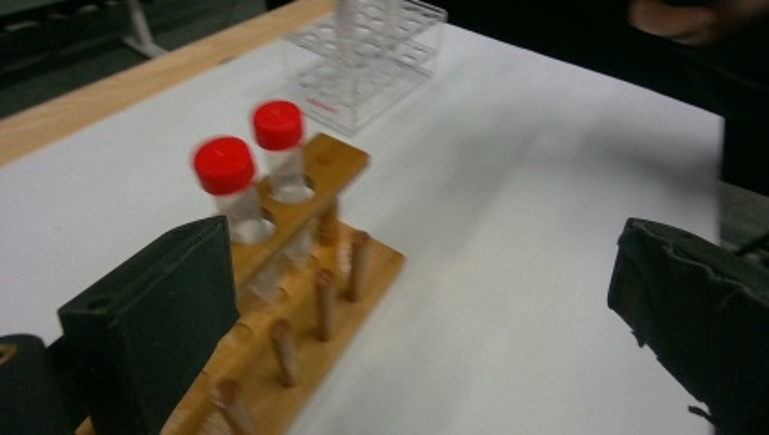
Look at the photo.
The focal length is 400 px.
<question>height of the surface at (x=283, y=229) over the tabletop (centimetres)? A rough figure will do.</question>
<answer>It's 9cm up.</answer>
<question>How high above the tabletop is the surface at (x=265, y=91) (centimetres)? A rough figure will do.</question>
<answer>Its height is 0cm.</answer>
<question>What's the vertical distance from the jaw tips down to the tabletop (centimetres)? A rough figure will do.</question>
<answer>The tips are 14cm up.</answer>
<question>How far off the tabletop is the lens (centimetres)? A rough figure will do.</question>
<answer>The camera is at 22cm.</answer>
